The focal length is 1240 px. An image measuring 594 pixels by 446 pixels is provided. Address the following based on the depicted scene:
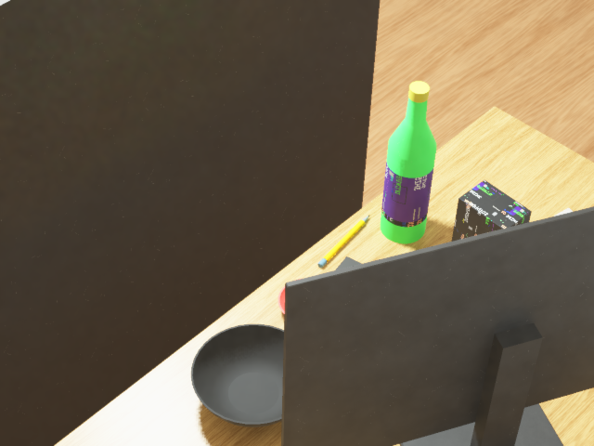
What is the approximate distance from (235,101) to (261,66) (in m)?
0.078

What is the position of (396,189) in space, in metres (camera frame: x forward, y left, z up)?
(1.962, -0.158, 0.054)

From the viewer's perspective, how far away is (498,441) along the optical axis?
1697mm

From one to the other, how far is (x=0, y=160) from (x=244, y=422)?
52.4 cm

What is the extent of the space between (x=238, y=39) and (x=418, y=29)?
178.6 centimetres

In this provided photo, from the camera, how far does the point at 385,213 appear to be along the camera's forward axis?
201.9cm

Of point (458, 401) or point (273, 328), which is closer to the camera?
point (458, 401)

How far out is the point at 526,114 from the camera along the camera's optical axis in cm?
353.1

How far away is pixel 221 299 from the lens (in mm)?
2517

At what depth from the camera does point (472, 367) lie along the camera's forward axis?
159.3cm

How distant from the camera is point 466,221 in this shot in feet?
6.193

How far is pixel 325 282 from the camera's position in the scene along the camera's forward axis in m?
1.370

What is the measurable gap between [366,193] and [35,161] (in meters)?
1.533

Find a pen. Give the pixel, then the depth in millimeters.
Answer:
(342, 242), 2028 millimeters

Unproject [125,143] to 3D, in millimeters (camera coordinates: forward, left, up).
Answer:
(2014, 279, 129)

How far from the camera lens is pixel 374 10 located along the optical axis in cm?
238.5

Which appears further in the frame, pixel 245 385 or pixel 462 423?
pixel 245 385
